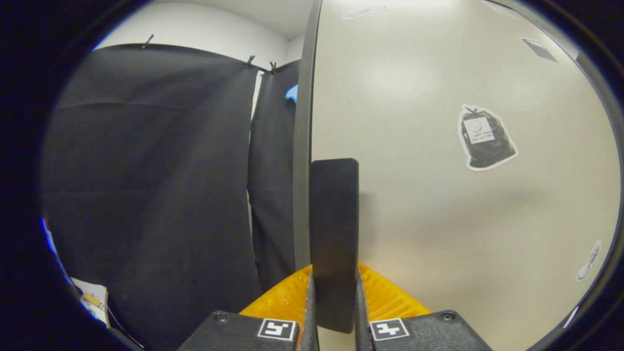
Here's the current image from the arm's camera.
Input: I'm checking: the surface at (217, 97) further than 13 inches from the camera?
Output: yes
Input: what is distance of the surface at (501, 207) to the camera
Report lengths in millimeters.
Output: around 87 millimeters
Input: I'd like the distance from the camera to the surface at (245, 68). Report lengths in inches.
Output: around 34.4 inches
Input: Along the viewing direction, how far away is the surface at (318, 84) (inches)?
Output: around 8.0 inches
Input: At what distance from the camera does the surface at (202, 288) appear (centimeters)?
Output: around 58.5 centimeters
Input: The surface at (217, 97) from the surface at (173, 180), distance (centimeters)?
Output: around 44.4 centimeters
